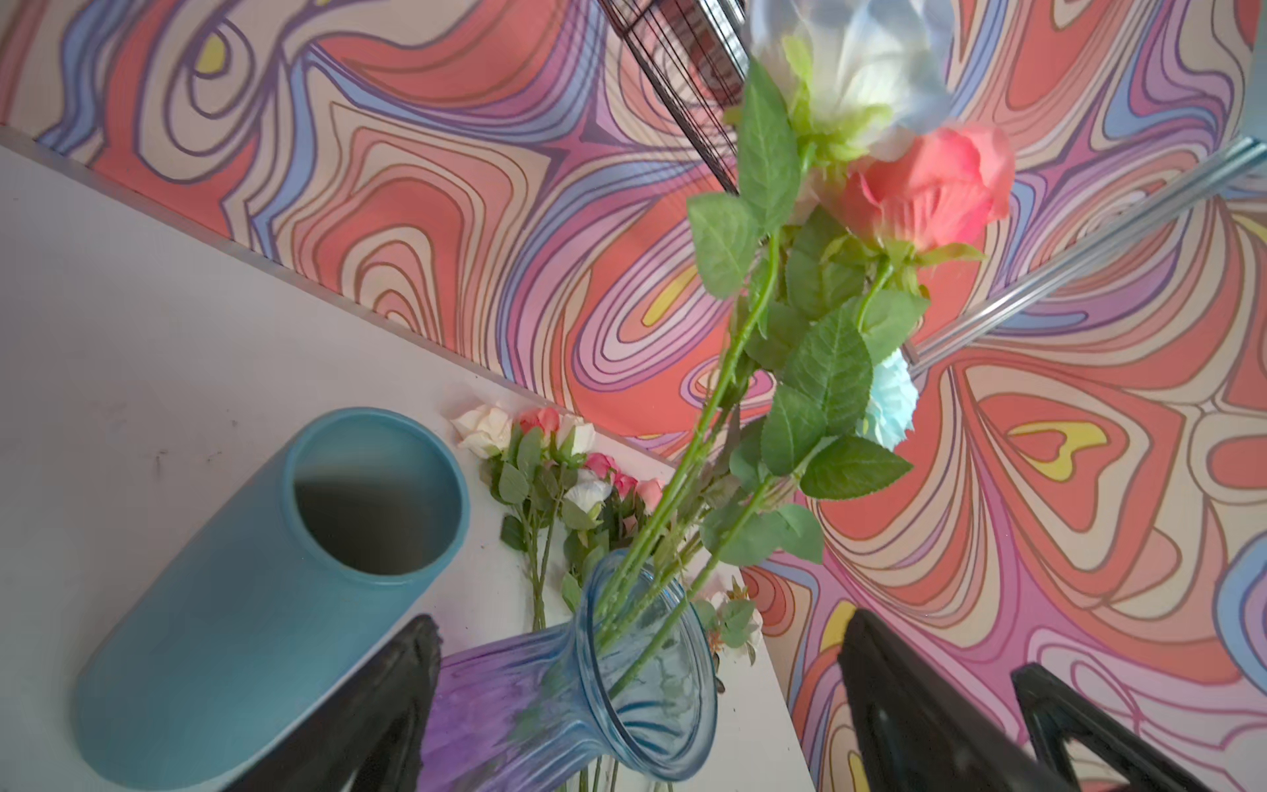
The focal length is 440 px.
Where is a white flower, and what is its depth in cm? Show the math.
Position in the image: (482, 427)
Edge pixels: (461, 439), (511, 423)
Apparent span = sqrt((511 - 461)^2 + (439 - 423)^2) = 52 px
Actual span ≈ 5.5 cm
Depth = focal length * actual span / apparent span = 440 * 5.5 / 52 = 46.5 cm
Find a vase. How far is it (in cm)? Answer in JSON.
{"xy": [525, 719], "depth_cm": 23.2}
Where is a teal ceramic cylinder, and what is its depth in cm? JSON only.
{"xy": [182, 683], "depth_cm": 17.2}
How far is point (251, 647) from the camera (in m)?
0.158
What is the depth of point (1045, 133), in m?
0.581
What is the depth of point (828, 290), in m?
0.239
